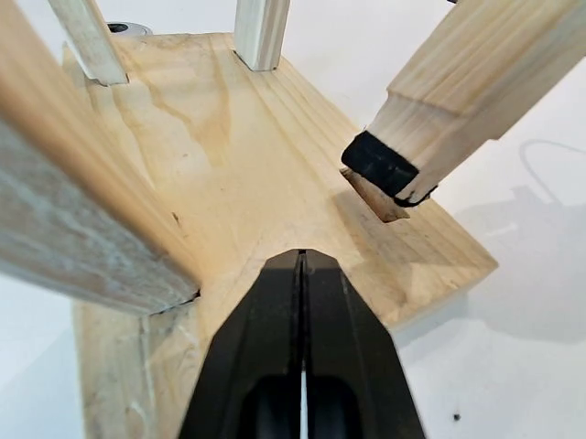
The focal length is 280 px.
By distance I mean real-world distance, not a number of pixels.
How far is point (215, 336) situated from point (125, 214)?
1.35 inches

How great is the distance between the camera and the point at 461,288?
4.69 inches

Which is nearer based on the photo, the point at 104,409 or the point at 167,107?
the point at 104,409

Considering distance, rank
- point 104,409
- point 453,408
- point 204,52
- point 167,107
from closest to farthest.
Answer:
point 104,409, point 453,408, point 167,107, point 204,52

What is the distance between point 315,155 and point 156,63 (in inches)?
5.23

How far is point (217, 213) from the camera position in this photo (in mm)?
125

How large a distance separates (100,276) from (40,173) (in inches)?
1.17

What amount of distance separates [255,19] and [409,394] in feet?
0.752

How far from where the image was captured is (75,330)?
0.302 feet

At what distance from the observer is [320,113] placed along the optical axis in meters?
0.185

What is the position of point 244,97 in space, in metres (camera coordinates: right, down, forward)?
(-0.036, -0.094, 0.183)

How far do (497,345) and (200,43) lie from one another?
277 mm

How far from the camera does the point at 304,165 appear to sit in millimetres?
152

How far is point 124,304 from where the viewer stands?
85 millimetres

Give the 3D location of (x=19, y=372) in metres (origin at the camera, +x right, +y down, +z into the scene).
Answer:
(-0.109, 0.052, 0.106)

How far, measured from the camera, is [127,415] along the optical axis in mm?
82

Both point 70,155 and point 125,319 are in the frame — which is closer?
point 70,155

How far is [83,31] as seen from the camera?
147mm

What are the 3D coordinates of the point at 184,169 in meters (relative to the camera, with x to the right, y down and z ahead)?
(-0.057, -0.035, 0.138)

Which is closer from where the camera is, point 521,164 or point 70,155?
point 70,155

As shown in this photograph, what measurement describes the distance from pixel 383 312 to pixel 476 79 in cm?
8.4

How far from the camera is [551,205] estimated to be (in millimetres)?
200

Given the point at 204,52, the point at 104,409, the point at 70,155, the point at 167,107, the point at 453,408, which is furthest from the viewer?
the point at 204,52
